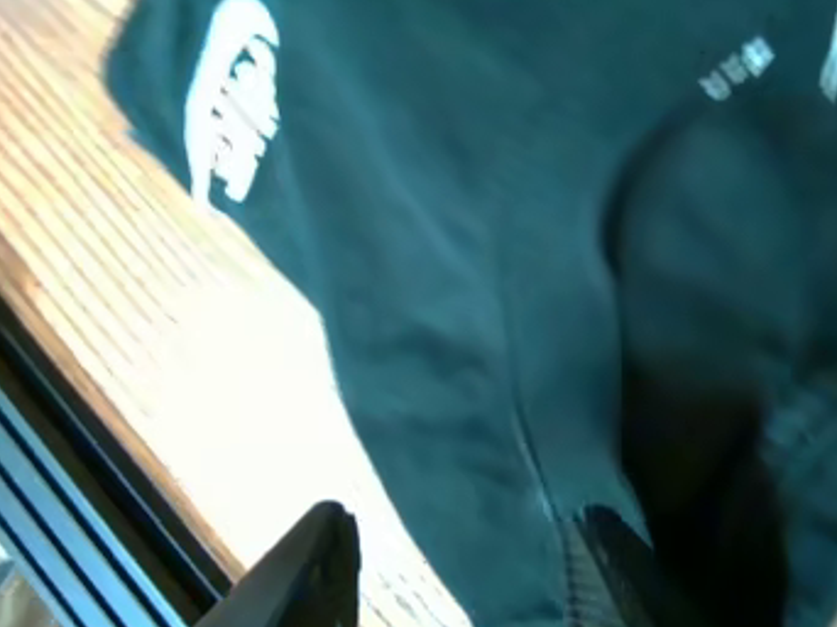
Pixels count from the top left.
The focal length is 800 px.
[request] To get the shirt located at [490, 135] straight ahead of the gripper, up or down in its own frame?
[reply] Up
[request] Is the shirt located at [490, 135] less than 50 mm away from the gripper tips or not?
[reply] No
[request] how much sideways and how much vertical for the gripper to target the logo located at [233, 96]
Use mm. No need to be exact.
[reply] Left 54 mm, up 26 mm
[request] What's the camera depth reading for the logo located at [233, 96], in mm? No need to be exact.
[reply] Roughly 190 mm
